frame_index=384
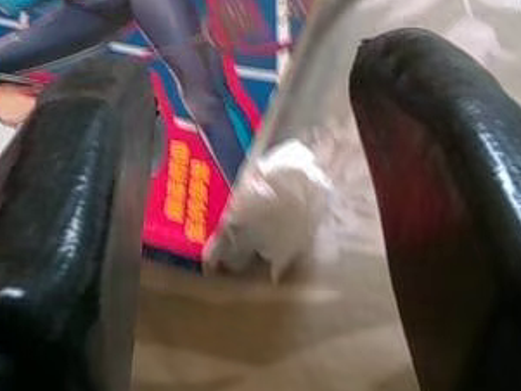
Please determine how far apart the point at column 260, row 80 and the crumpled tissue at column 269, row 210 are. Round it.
5 cm

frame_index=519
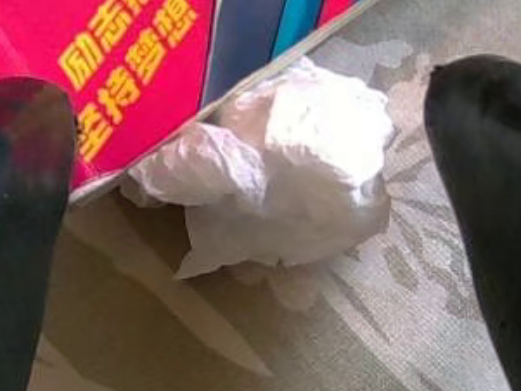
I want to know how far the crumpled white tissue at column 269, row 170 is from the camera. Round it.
10 cm

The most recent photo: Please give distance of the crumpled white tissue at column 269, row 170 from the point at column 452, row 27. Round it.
4 cm

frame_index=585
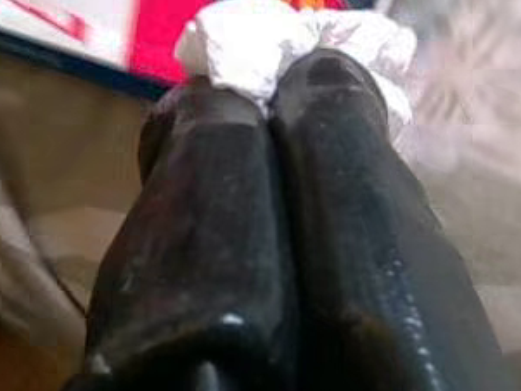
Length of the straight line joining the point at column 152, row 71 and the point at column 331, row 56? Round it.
7 cm

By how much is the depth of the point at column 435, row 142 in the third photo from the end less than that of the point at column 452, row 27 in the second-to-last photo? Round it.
5 cm

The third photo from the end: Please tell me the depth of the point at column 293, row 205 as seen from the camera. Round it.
23 cm

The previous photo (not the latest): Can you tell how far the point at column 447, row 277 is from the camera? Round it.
12 cm

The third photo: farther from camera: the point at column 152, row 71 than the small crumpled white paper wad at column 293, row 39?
yes

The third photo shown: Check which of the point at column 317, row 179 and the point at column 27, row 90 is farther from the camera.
the point at column 27, row 90

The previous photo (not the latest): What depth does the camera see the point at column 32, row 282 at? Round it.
8 cm

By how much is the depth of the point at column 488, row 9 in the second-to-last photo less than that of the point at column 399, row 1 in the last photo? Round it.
4 cm

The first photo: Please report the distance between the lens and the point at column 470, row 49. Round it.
26 cm

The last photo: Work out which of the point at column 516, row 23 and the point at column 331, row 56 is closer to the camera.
the point at column 331, row 56

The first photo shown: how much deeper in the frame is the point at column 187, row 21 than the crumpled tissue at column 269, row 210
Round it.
4 cm

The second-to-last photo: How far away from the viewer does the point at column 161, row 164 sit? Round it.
10 cm

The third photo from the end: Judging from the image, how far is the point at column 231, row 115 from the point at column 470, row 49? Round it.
10 cm

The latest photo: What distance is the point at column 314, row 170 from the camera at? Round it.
7 cm

